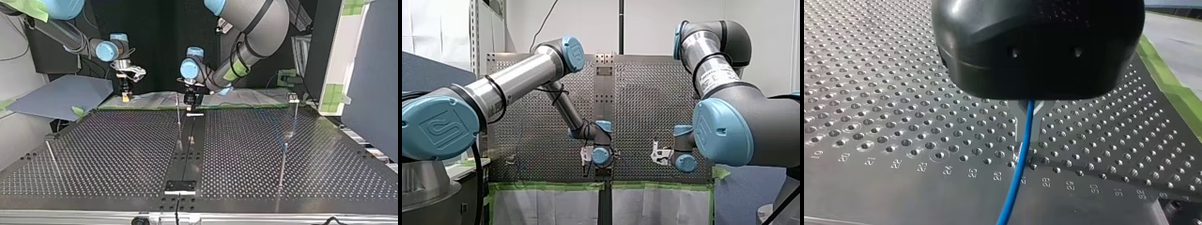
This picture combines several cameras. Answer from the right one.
### For this image, determine the depth of point (930,189).
0.209 meters

### How far is point (930,178) located from point (878,122)?
0.082 meters

### Between point (902,94) and point (811,88), what's the distance?
0.087 meters

### What depth would a depth sensor at the camera report for point (811,88)?
0.283 meters

### Along the viewing direction, how far away is point (902,94)?
0.298 meters

### How much distance separates the camera from point (878,122)?
0.258 meters

### Need depth of point (943,159) from the camera.
0.235 meters

### Give me the range from the camera to point (1063,102).
0.331 meters

